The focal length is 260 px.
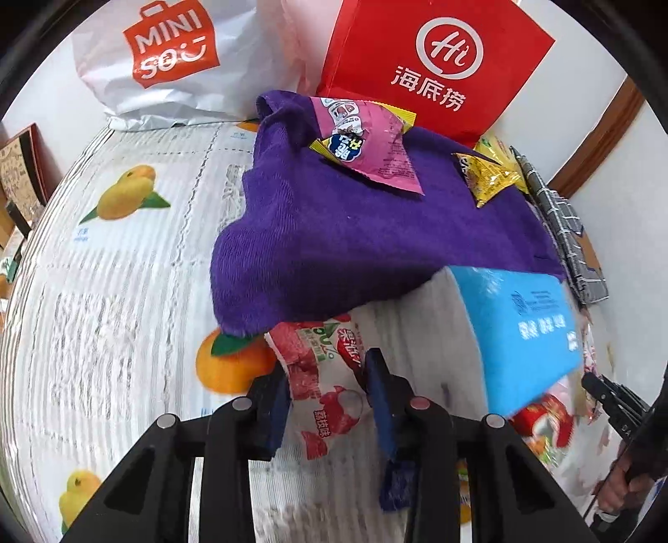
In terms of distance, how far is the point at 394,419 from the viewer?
2.88 inches

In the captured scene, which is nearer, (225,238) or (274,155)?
(225,238)

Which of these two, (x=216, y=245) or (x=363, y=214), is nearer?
(x=216, y=245)

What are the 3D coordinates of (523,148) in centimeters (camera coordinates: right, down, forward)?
(44.8, -32.6, 39.6)

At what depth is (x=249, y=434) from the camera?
0.070 meters

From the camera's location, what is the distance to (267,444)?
0.067 metres

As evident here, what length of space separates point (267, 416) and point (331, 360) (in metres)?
0.059

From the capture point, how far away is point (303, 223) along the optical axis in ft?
0.445

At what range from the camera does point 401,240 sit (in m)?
0.192

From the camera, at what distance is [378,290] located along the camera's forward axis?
0.491ft

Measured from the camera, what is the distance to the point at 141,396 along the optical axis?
0.101m

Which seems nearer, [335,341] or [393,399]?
[393,399]

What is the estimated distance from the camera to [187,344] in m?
0.122

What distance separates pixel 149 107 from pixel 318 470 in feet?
1.116

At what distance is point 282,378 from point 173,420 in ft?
0.160

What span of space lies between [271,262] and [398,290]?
8.0 centimetres

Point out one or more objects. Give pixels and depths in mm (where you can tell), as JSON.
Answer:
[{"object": "blue tissue pack", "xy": [522, 326], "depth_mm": 113}, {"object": "pink snack", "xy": [372, 146], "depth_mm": 179}, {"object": "fruit-print tablecloth", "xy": [125, 293], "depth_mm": 121}, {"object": "purple towel", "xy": [355, 234]}, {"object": "yellow triangular snack", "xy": [487, 180], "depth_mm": 243}, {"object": "white shopping bag", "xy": [167, 54]}]

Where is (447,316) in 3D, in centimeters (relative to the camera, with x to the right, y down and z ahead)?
(6.2, 1.4, 12.4)
